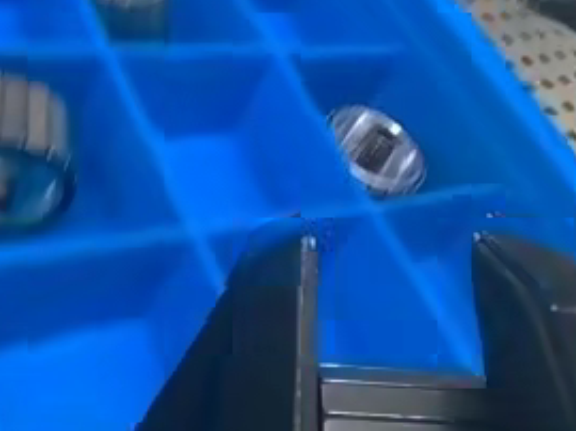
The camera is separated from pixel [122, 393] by 18.0 cm.
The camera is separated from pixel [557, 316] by 7.7 cm.
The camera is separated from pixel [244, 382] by 7.0 cm.
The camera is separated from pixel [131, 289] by 18.6 cm.
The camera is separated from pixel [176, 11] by 26.4 cm.
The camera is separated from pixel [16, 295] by 16.9 cm.
